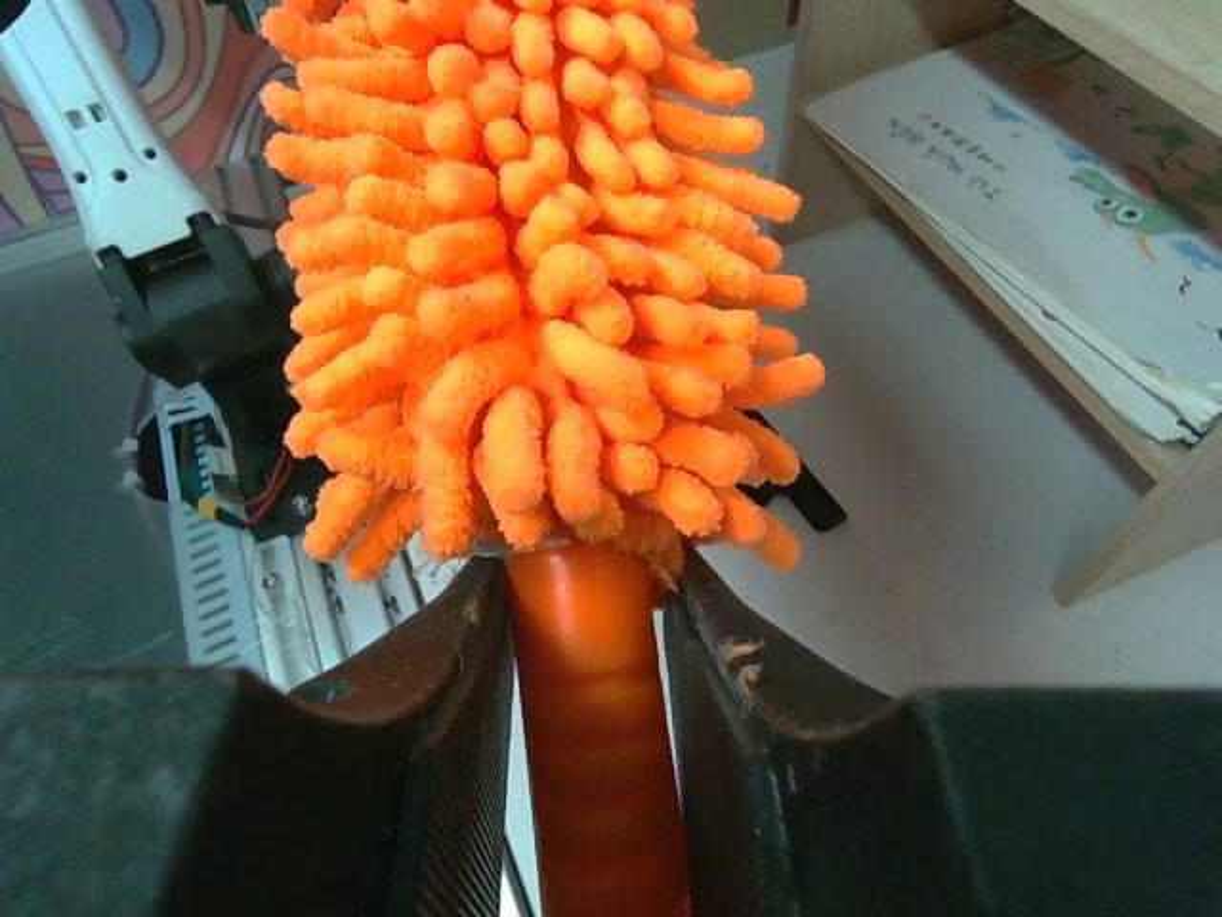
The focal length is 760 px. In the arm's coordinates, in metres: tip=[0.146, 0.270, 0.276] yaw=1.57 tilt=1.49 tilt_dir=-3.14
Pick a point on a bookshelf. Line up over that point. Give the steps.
Bookshelf: at (1159, 42)
Going straight down, the gripper lands at: (601, 554)
Gap right in the picture ~ 0.194 m
Gap up in the picture ~ 0.206 m
Picture right, in the arm's axes = (cos(yaw), sin(yaw)) = (cos(1.57), sin(1.57)) = (0.001, 1.000)
Picture up, in the arm's axes = (-sin(yaw), cos(yaw)) = (-1.000, 0.001)
Move = gap right * picture right + gap up * picture up = 0.194 * (0.001, 1.000) + 0.206 * (-1.000, 0.001) = (-0.206, 0.194) m
Target = tip + move = (0.146, 0.270) + (-0.206, 0.194) = (-0.060, 0.464) m
Length of the move = sqrt((-0.206)**2 + 0.194**2) = 0.283 m
Already lined up (within 0.02 m)? 0.283 >= 0.02, so no
